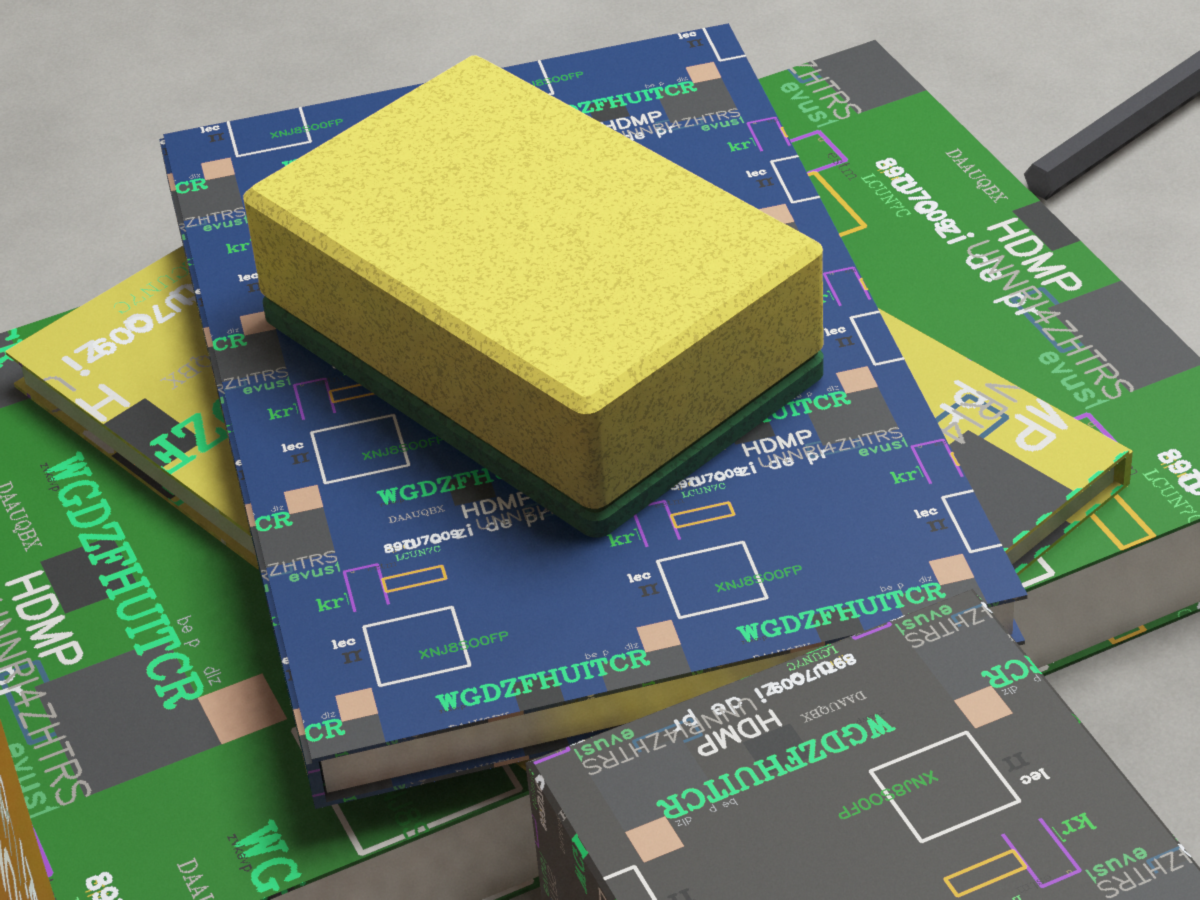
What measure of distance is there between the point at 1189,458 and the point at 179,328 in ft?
0.65

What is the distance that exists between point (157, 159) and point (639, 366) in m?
0.22

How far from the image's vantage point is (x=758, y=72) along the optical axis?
26.53 inches

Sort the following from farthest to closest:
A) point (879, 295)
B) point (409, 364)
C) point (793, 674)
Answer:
point (879, 295) → point (409, 364) → point (793, 674)

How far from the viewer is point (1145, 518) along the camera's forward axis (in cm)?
51.8

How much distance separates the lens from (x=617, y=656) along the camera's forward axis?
47.1cm

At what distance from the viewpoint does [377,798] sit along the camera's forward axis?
479 millimetres

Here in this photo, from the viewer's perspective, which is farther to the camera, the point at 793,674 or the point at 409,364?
the point at 409,364

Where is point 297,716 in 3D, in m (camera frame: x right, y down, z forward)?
(-0.050, 0.044, 0.467)

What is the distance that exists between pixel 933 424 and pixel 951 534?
0.03 metres

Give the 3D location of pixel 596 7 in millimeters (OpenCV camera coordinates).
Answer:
(-1, -109, 698)

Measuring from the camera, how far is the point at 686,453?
0.50 meters

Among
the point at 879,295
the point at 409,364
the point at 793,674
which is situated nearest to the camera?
the point at 793,674

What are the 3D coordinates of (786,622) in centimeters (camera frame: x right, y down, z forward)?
(3.1, 2.9, 47.4)

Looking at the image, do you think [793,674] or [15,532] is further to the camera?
[15,532]

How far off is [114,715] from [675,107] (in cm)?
17.8

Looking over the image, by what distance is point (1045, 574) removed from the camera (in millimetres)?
509

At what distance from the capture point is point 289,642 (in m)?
0.48

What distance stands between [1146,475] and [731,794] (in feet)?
0.56

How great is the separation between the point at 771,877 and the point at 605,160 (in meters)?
0.19

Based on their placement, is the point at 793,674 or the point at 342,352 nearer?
the point at 793,674

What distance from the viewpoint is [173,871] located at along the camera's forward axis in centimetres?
47.0

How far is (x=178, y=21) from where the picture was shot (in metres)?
0.70
